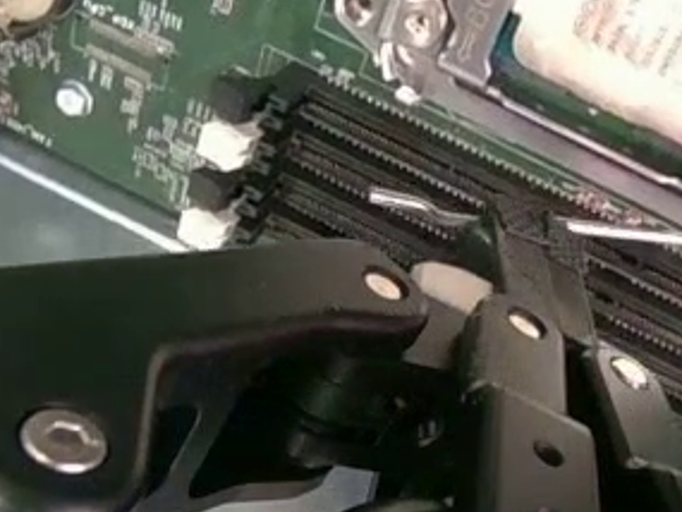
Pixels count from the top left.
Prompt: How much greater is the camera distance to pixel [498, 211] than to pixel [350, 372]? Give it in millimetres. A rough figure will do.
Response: I'd say 46 mm.

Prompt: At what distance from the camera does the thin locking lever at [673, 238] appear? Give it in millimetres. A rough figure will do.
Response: The thin locking lever at [673, 238] sits about 170 mm away.

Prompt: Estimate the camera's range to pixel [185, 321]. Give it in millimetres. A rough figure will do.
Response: I'd say 89 mm.

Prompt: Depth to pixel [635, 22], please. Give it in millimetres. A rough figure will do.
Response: Somewhere near 149 mm.

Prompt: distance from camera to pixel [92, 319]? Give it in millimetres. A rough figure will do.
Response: Its depth is about 85 mm.

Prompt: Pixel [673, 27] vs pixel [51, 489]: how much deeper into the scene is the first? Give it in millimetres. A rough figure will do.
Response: Around 80 mm, I think.

